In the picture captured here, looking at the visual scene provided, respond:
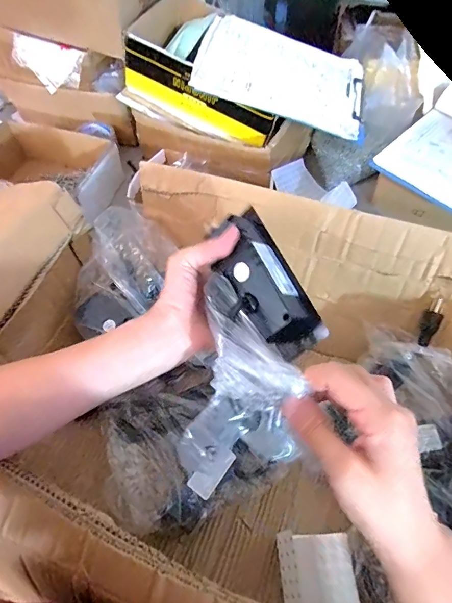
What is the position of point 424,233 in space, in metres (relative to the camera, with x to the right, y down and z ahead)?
(0.254, -0.087, 0.484)

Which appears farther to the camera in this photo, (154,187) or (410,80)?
(410,80)

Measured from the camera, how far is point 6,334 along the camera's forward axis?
1.527ft

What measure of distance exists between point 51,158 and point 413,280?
30.46 inches

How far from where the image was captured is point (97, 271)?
0.577 meters

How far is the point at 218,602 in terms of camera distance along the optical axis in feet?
0.935

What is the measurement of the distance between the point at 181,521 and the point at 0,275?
0.334 m

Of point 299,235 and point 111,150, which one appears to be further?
point 111,150

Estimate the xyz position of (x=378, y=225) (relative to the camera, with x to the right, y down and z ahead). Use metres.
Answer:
(0.201, -0.099, 0.496)

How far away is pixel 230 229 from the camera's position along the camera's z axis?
1.179 feet

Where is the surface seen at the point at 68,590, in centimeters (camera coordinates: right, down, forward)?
(-13.1, 24.1, 31.5)

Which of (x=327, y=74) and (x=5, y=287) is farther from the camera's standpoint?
(x=327, y=74)

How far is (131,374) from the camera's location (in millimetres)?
347

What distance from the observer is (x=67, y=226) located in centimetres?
49.4

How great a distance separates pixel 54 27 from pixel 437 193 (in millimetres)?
746

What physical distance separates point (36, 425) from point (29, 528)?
0.291 feet

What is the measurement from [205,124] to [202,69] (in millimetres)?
108

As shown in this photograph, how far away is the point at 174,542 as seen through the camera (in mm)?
434

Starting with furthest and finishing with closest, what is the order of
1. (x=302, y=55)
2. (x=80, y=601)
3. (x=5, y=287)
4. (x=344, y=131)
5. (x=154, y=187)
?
(x=302, y=55) > (x=344, y=131) > (x=154, y=187) > (x=5, y=287) > (x=80, y=601)

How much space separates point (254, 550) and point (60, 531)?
227 mm

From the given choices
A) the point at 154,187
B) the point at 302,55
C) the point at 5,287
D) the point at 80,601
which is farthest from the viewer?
the point at 302,55

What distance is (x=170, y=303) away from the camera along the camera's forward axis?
0.351 meters

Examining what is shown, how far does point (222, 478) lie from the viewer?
44.1cm
